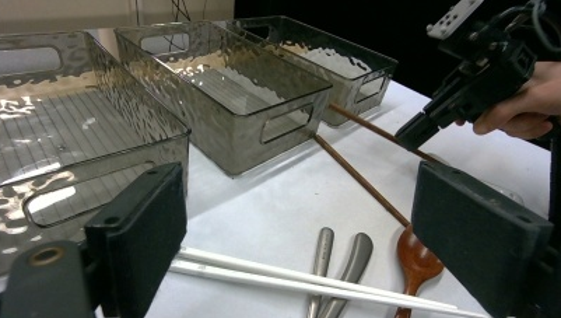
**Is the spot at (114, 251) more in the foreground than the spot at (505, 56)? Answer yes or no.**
yes

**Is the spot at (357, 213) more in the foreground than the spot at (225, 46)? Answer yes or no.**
yes

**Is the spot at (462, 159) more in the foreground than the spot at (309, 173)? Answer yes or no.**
no

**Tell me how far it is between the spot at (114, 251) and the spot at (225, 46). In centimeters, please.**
Just about 47.6 cm.

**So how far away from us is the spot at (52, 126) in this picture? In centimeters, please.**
32.9 cm from the camera.

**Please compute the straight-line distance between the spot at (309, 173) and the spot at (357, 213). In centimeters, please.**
It's about 7.1 cm.

